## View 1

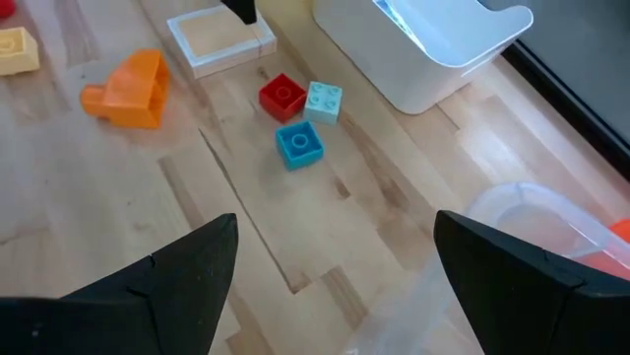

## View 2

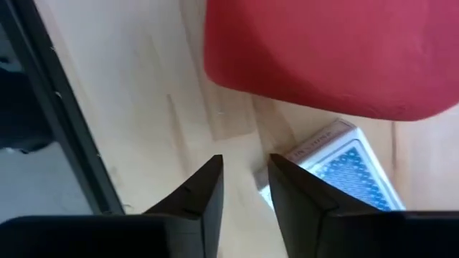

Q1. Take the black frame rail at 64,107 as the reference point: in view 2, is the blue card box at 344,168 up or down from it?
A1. Down

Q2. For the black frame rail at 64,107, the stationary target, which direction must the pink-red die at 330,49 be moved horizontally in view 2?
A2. Left

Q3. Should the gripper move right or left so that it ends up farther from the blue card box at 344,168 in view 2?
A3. Left

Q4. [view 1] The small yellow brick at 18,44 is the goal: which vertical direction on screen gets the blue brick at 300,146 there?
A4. Up

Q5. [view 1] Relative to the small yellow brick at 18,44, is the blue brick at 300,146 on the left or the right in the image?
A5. Right

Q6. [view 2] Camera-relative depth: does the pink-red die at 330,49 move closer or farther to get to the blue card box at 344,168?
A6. Farther

